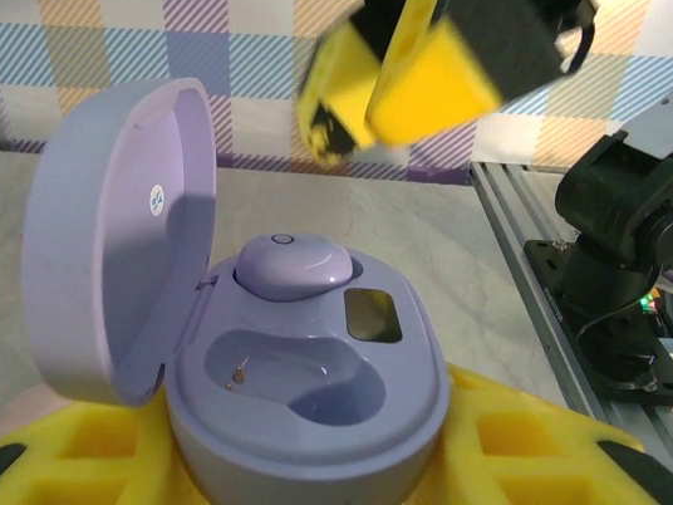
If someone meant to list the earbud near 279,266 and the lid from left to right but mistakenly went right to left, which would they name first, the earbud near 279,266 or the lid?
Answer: The earbud.
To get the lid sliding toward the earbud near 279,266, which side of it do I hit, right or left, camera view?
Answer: Left.
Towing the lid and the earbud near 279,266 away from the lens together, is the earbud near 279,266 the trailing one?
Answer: No.
